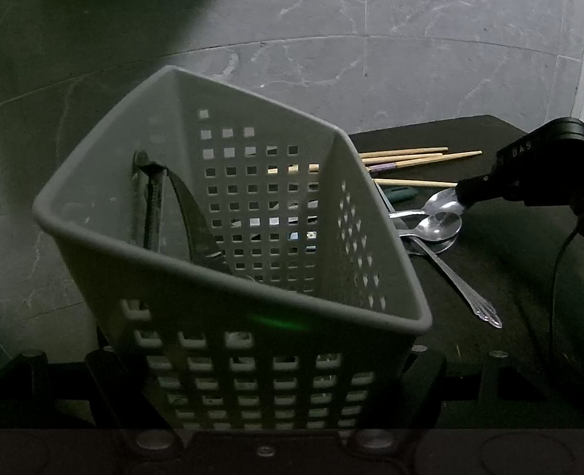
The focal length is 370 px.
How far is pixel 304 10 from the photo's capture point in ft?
1.26

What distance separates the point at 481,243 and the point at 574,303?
0.11 metres

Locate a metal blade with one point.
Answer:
[191, 222]

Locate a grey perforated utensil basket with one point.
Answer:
(241, 226)

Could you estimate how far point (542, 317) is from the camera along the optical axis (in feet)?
0.83

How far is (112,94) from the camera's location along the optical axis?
0.34 m

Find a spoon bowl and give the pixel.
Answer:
(444, 199)

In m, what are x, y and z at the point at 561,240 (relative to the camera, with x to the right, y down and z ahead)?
(0.291, 0.002, 0.329)

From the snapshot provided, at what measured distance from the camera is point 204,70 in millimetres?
377

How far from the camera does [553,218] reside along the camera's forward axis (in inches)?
14.10

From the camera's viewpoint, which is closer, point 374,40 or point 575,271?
point 575,271

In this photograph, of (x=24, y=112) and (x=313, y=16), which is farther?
(x=313, y=16)

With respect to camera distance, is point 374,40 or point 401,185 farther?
point 374,40

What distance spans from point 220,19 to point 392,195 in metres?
0.26

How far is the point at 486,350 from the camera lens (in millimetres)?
234

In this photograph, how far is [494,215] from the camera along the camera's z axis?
360 mm

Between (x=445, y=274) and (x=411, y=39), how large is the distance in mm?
362

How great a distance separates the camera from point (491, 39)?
0.53 meters

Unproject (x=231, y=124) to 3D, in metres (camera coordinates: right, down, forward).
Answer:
(-0.025, -0.047, 0.150)

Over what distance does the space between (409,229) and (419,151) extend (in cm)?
18.0
